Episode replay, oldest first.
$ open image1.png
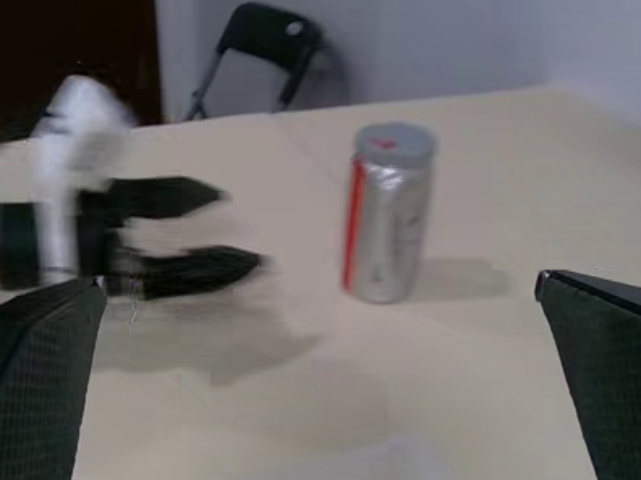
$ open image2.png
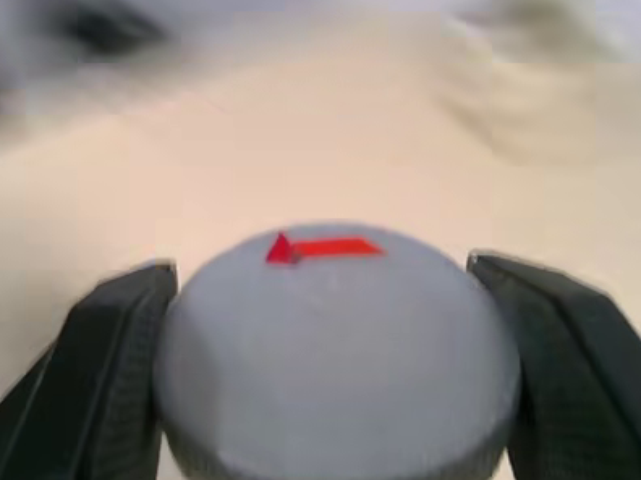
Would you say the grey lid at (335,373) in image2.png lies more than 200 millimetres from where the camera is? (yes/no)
no
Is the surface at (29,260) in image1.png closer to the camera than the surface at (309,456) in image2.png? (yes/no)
no
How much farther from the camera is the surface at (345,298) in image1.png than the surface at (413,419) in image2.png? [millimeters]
385 millimetres
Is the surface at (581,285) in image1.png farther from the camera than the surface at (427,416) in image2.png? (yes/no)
yes
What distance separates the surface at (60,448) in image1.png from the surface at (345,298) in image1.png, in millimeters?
382 millimetres
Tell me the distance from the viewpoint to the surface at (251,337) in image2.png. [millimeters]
83 millimetres
